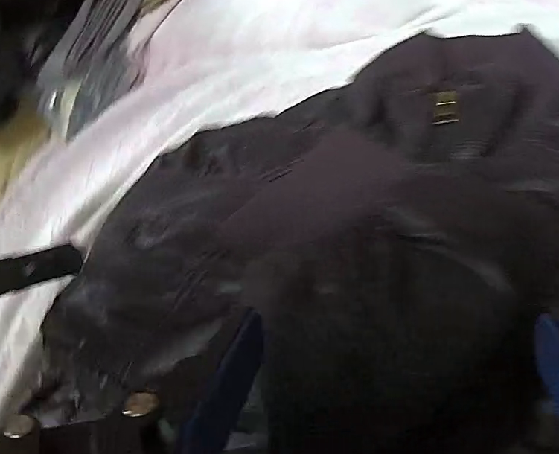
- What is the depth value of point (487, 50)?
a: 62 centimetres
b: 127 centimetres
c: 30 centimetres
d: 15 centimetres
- c
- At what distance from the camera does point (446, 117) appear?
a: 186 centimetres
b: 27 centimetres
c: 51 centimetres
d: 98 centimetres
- b
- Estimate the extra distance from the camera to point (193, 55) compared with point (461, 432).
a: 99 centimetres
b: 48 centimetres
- b
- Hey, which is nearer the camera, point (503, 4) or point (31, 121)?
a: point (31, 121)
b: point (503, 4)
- b
